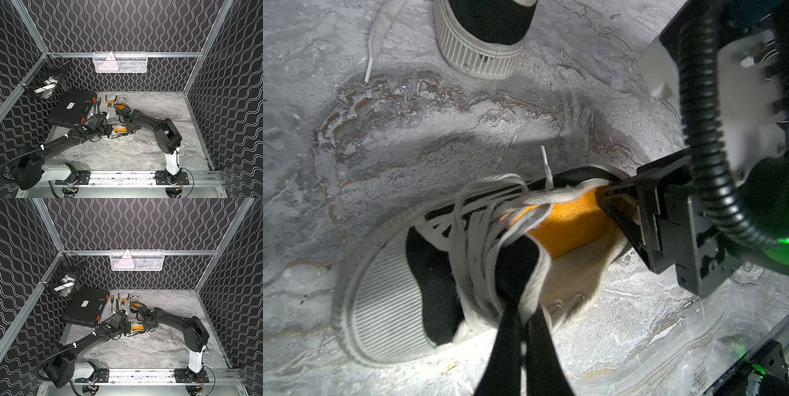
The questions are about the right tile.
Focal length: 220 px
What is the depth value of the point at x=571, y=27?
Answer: 25.8 cm
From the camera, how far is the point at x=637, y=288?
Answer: 27.2 cm
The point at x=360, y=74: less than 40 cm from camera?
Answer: yes
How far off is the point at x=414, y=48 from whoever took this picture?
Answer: 18.6 cm
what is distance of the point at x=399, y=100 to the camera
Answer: 17.9 cm
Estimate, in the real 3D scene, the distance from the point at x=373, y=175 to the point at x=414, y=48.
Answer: 10.8 cm
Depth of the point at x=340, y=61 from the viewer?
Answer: 16.4 cm
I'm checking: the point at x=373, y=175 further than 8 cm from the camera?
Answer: yes
